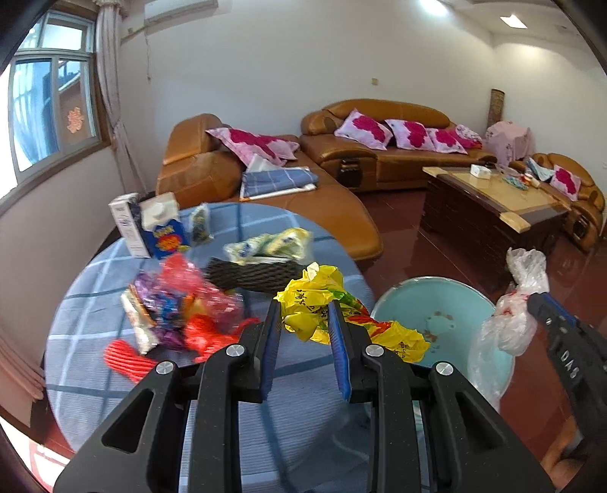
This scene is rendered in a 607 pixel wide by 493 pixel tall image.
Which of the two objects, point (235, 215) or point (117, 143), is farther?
point (117, 143)

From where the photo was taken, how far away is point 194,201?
3.526 feet

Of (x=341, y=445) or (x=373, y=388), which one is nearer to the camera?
(x=373, y=388)

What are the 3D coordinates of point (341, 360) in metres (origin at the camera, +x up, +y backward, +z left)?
(-0.040, -0.078, -0.014)

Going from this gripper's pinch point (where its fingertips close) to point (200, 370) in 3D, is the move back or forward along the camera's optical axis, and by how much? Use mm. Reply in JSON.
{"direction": "back", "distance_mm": 63}

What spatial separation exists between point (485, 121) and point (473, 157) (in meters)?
1.986

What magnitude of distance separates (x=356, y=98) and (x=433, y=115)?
3.298ft

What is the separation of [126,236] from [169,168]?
912mm

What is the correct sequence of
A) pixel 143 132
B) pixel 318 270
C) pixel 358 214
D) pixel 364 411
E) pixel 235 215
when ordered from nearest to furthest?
pixel 318 270
pixel 364 411
pixel 235 215
pixel 358 214
pixel 143 132

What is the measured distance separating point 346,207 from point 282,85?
6.398 ft

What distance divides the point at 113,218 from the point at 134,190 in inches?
17.85

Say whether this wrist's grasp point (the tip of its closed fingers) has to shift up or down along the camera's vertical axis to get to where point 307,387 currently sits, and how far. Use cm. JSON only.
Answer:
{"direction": "down", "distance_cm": 9.7}

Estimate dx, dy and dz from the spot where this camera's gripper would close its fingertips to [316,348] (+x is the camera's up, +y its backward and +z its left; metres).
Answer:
(-0.070, -0.101, -0.014)

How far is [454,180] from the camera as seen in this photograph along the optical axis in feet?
3.775

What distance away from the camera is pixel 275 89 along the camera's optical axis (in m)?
2.074

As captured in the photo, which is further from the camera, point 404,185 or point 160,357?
point 404,185

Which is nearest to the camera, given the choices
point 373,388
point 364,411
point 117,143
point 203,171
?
point 373,388

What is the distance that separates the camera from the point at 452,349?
0.334m

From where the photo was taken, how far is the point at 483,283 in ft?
3.365

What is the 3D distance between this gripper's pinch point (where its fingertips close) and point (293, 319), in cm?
1.4

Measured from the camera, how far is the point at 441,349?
0.362m

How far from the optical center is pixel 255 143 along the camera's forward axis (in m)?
1.360

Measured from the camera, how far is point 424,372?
66 millimetres

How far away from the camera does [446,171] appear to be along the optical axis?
1.280m

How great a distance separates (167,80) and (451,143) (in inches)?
123.94

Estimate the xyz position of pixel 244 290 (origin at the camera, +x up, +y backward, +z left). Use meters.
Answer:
(-0.058, -0.320, 0.083)

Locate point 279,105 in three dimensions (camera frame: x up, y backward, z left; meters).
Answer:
(1.549, -2.186, 0.270)
